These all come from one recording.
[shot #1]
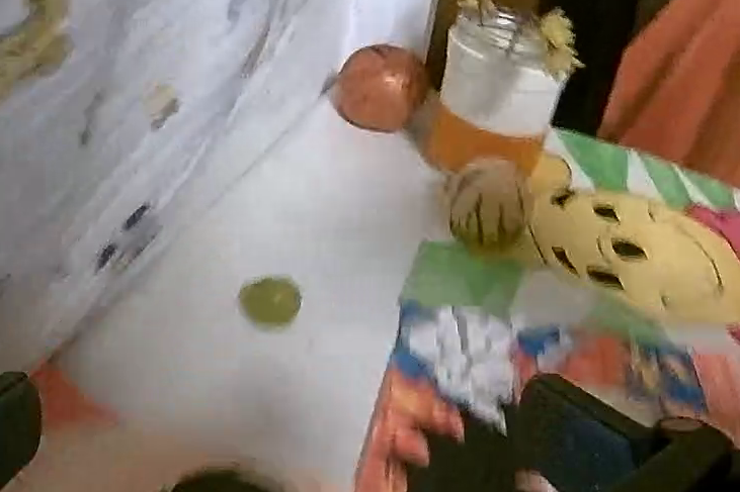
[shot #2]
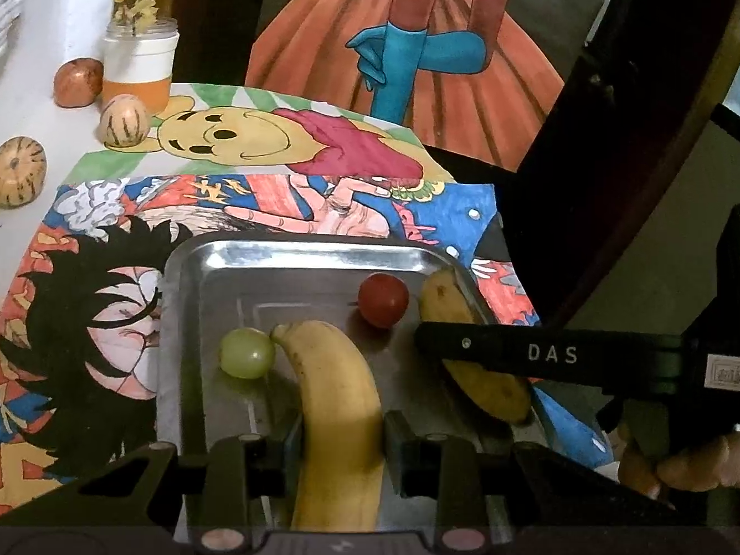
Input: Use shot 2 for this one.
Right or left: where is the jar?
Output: left
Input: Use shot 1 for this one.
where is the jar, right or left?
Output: right
